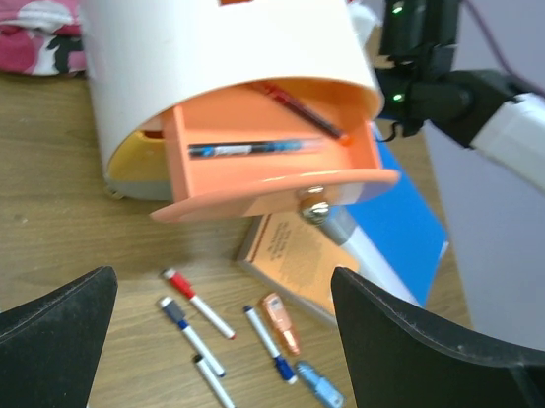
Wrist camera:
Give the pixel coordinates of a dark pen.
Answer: [246, 149]
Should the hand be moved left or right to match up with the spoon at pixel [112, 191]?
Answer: I don't see a spoon.
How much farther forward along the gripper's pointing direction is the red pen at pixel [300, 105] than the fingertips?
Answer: The red pen at pixel [300, 105] lies ahead of the gripper tips, along the gripper axis, by 8.2 inches.
